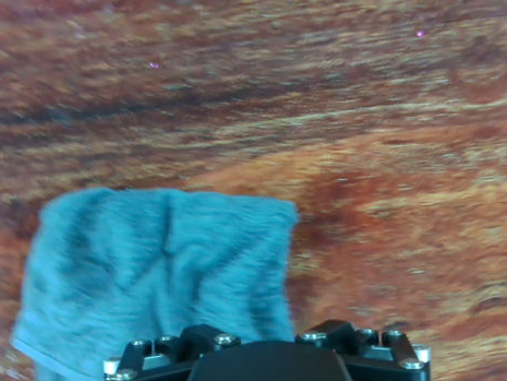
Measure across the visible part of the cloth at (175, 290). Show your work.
Real size ≈ 17.3 cm
Edges: (23, 290), (285, 290)
Size in the image = 285 − 23 = 262 px
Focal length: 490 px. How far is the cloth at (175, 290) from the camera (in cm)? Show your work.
Depth = focal length × real size / size in the image = 490 × 17.3 / 262 = 32.4 cm
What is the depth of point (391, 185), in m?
0.350
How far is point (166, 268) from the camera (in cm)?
32.0
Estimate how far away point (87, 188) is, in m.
0.341
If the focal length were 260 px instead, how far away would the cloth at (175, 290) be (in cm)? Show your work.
Depth = focal length × real size / size in the image = 260 × 17.3 / 262 = 17.2 cm
